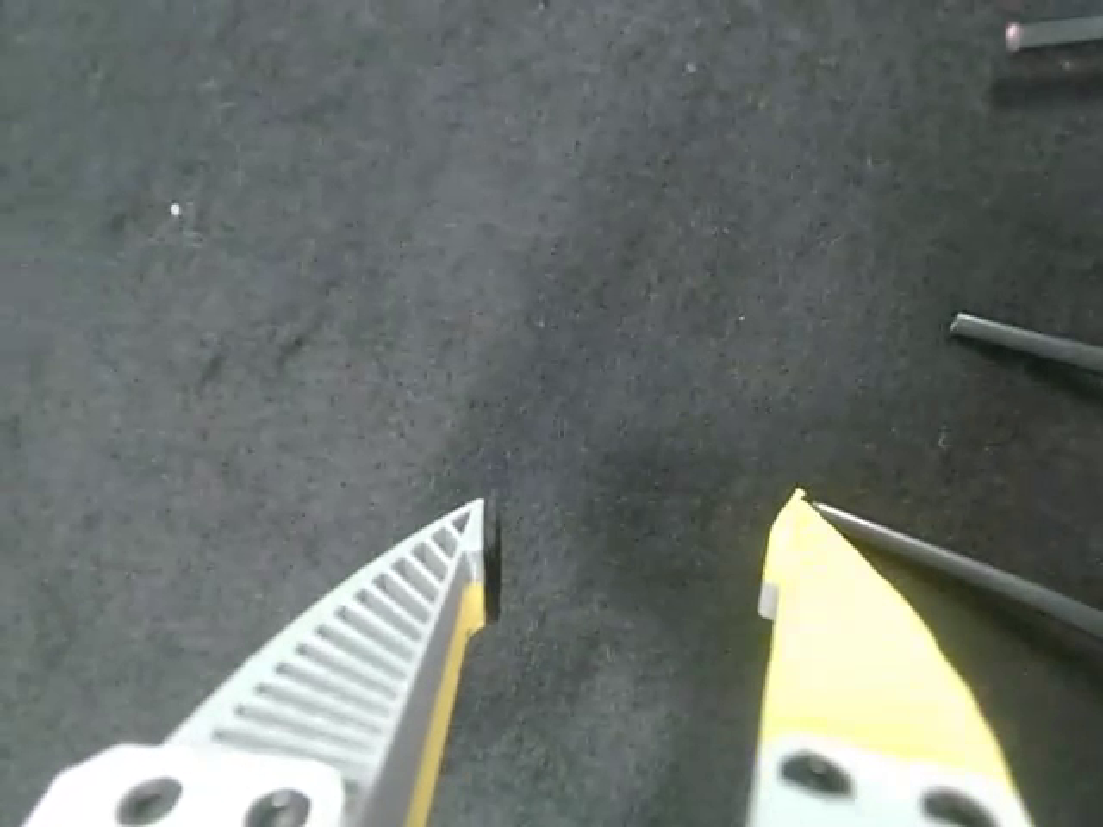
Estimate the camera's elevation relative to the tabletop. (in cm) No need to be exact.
16

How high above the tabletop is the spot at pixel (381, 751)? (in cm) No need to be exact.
8

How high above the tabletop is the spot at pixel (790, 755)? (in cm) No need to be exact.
8

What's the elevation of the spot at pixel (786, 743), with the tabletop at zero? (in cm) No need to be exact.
8

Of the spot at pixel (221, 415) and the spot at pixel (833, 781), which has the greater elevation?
spot at pixel (833, 781)

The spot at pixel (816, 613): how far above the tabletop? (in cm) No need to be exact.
6

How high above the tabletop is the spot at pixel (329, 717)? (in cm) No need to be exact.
8

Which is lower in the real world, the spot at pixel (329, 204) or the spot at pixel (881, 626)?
spot at pixel (329, 204)

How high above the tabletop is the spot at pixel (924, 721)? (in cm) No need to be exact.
8

